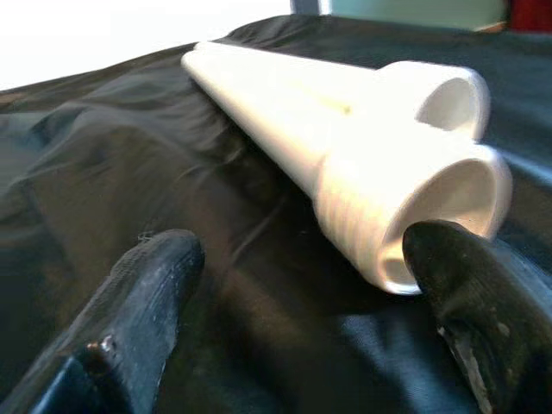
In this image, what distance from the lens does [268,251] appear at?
12.5 cm

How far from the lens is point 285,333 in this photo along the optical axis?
98mm

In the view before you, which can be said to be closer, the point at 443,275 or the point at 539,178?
the point at 443,275

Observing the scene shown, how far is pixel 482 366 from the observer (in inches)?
2.76

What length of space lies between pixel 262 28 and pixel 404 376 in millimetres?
582

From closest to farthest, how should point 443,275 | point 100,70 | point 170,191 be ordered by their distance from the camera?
point 443,275 → point 170,191 → point 100,70

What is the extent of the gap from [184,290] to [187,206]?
0.234ft

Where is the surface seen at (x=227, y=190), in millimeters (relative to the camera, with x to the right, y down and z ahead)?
(-22, -6, 158)

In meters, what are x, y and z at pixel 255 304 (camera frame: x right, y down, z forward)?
(-0.006, 0.031, 0.107)

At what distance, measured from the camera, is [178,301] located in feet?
0.261

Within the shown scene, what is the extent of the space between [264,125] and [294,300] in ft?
0.222

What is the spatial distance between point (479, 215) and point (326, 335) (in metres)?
0.053

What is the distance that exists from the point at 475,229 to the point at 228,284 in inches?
3.03

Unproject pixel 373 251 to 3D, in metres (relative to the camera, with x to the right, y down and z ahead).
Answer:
(0.024, 0.012, 0.086)

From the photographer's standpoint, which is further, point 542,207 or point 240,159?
point 240,159

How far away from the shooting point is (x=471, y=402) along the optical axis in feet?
0.249

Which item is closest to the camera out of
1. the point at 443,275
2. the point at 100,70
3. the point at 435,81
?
the point at 443,275

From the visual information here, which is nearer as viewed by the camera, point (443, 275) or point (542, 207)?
point (443, 275)

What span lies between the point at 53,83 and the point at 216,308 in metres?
0.521

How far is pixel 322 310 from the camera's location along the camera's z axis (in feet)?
0.337

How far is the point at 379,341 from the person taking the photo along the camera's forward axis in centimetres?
9.5

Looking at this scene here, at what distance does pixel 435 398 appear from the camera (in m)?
0.081

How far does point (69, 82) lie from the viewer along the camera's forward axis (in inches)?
19.05
